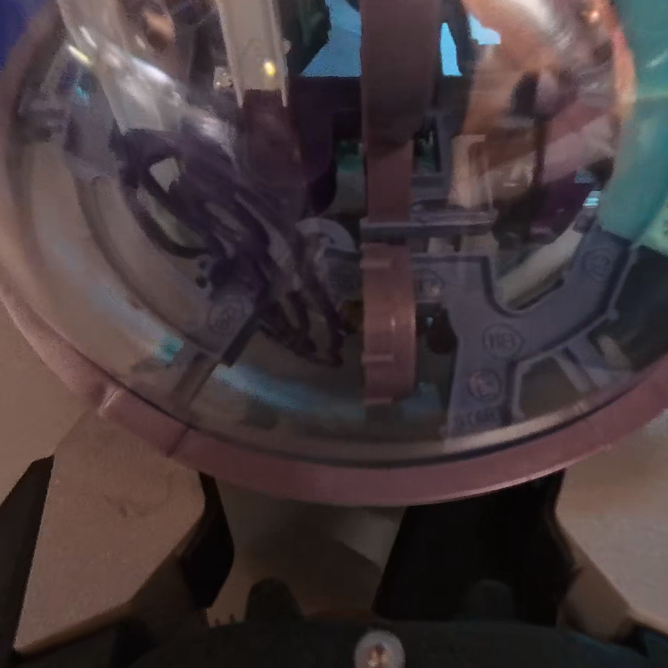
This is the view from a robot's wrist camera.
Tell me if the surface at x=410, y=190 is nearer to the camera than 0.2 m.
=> yes
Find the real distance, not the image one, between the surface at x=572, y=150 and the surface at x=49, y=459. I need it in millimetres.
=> 105 mm
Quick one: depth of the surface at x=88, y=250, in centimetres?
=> 7.1 cm
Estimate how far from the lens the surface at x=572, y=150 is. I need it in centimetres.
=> 6.0 cm
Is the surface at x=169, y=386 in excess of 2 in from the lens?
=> yes
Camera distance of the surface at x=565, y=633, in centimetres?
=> 4.7 cm
